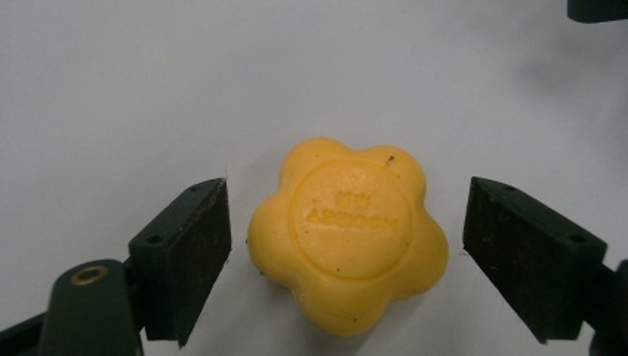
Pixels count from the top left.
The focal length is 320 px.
Grasp planning: width of the yellow flower-shaped soap at [347, 241]? No need to be exact.

59 millimetres

Along the viewing direction, how far away is the yellow flower-shaped soap at [347, 241]? No need to be exact.

96 millimetres

